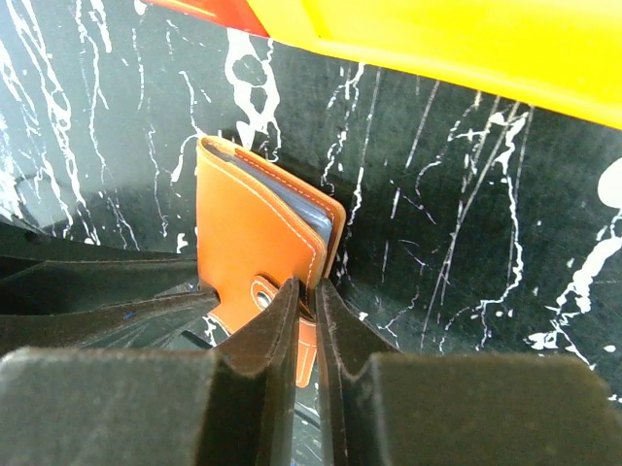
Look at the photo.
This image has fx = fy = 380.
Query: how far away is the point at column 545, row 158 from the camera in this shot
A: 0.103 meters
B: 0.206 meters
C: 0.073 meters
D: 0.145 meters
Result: A
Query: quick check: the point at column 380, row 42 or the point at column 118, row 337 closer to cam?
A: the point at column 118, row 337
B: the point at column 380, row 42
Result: B
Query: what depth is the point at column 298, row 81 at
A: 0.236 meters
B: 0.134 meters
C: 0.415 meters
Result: B
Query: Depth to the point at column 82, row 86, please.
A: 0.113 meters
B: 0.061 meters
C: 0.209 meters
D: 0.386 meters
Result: C
